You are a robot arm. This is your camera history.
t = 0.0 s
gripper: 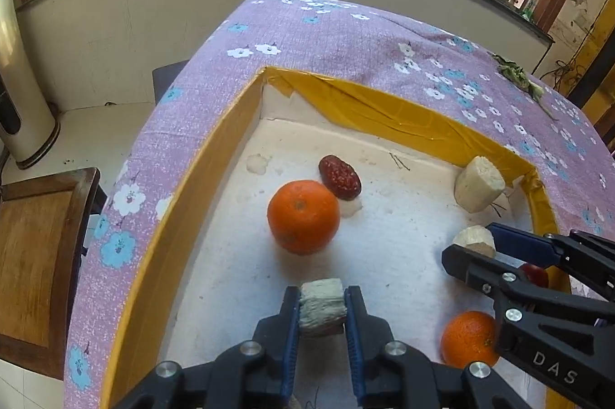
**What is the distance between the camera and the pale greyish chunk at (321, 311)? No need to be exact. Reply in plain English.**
The pale greyish chunk at (321, 311) lies at roughly 10 centimetres from the camera.

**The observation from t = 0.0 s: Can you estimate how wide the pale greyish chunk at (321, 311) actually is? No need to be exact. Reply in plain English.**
A grasp on the pale greyish chunk at (321, 311) requires a jaw opening of about 2 centimetres.

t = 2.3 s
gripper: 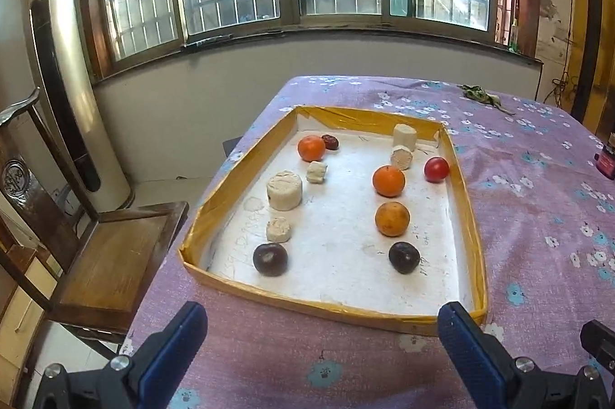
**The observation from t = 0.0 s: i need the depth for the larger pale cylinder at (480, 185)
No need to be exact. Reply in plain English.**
In camera coordinates, the larger pale cylinder at (480, 185) has a depth of 16 centimetres.

